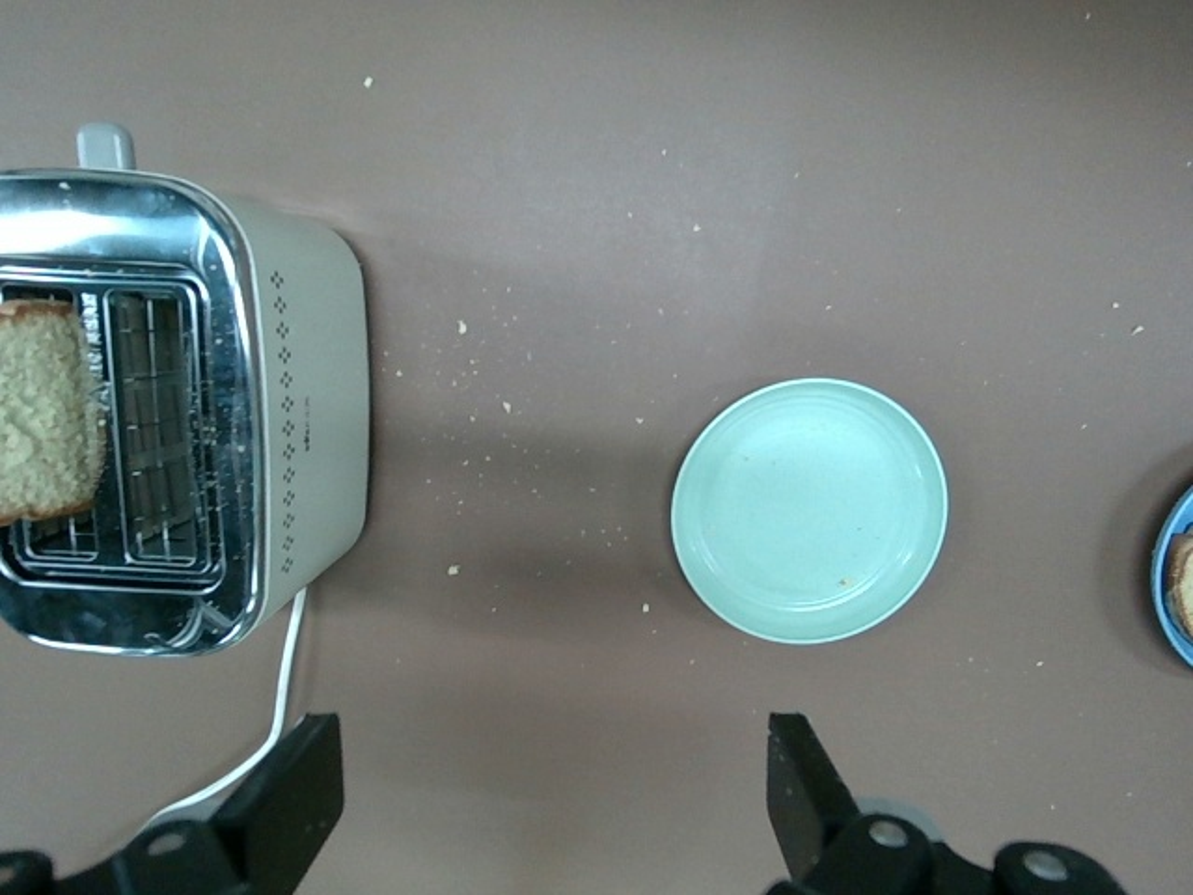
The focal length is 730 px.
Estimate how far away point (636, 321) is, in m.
0.521
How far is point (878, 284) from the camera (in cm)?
51.1
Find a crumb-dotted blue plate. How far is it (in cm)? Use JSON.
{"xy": [809, 502], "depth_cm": 53.7}
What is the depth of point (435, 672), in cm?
57.7
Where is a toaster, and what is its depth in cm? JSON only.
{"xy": [217, 302], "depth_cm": 34.5}
